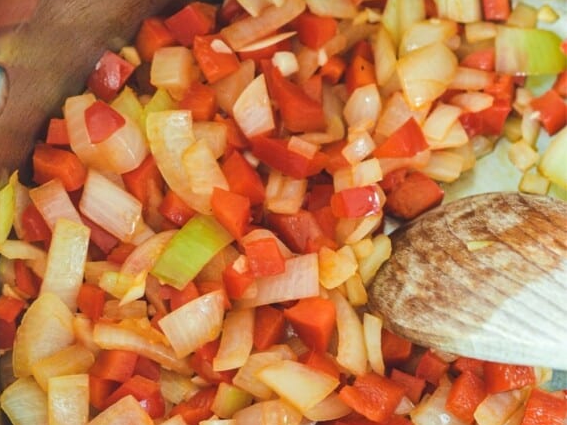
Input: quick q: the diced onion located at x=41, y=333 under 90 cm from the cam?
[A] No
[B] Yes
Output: B
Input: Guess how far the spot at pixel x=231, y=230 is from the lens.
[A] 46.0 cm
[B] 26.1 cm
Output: A
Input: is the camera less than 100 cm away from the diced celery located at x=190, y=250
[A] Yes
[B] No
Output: A
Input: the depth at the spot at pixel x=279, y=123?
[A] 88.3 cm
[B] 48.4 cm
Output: B
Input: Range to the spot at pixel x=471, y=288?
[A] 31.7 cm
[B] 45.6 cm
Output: B
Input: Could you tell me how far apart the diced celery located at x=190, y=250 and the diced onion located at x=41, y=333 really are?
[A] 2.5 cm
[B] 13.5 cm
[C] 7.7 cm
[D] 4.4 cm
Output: D
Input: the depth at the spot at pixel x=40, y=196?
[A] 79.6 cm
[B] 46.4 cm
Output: B
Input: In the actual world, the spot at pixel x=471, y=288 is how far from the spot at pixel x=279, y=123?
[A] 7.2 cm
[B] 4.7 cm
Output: A
